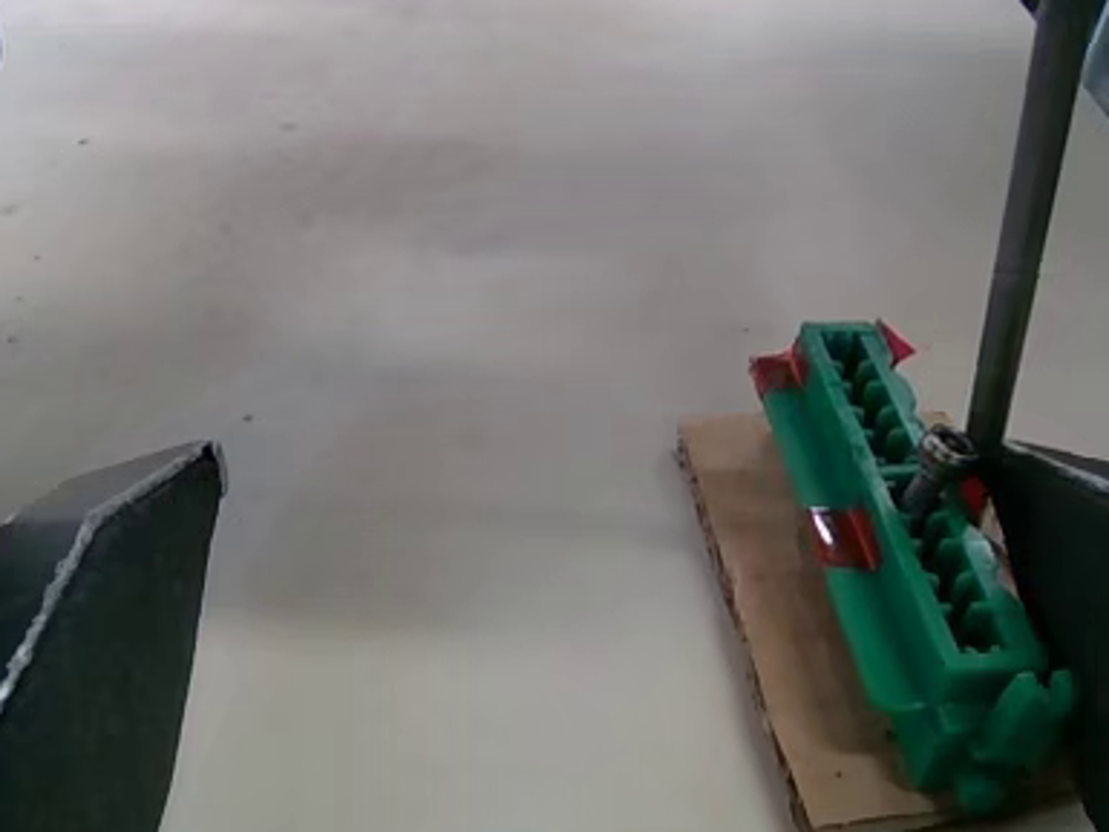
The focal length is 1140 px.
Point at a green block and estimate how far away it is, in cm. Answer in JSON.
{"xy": [952, 657], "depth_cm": 8.7}
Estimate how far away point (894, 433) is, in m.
0.105
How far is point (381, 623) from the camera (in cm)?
10.7
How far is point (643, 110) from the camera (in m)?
0.186
